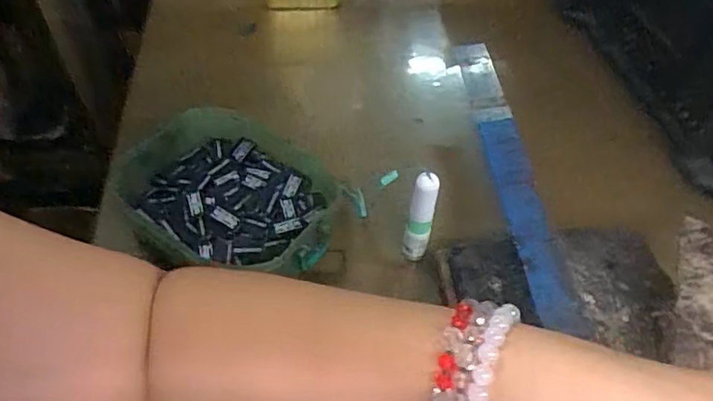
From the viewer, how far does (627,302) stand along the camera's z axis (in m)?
0.381

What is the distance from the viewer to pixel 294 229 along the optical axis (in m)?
0.432

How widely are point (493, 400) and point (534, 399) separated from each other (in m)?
0.016

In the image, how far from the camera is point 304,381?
262mm

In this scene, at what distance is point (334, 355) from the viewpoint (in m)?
0.256

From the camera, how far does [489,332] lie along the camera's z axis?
225 millimetres

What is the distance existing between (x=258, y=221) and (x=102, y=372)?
178mm

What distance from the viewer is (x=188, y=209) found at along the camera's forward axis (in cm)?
43.0

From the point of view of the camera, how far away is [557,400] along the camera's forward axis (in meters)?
0.209

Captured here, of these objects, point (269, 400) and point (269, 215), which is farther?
point (269, 215)

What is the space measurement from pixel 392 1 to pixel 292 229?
393mm

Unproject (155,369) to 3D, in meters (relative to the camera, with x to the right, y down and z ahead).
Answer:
(-0.101, 0.084, 0.285)

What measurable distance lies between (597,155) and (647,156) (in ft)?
0.215

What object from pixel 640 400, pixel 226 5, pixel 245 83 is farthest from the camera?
pixel 245 83

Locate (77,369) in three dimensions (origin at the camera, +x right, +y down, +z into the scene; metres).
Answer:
(-0.134, 0.081, 0.273)

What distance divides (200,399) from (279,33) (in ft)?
1.560

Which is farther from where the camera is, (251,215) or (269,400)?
(251,215)

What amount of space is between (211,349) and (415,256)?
20.0 cm

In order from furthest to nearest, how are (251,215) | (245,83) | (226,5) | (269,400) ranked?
(245,83) → (226,5) → (251,215) → (269,400)

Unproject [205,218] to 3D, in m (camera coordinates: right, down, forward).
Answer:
(-0.114, 0.014, 0.430)

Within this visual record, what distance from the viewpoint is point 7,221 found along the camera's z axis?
0.269 metres

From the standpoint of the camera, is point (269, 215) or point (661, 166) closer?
point (269, 215)

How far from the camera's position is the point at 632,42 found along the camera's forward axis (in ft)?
2.027
